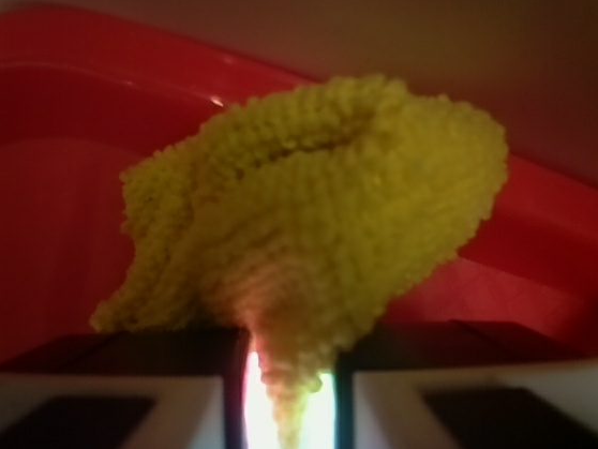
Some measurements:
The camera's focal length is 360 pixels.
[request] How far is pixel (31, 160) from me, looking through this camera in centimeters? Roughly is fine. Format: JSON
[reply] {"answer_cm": 7}
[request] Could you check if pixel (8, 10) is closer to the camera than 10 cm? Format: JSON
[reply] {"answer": true}
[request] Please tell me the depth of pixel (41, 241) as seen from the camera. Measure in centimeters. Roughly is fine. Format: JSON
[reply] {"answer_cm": 7}
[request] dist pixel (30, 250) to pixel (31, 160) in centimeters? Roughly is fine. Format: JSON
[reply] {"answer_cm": 2}
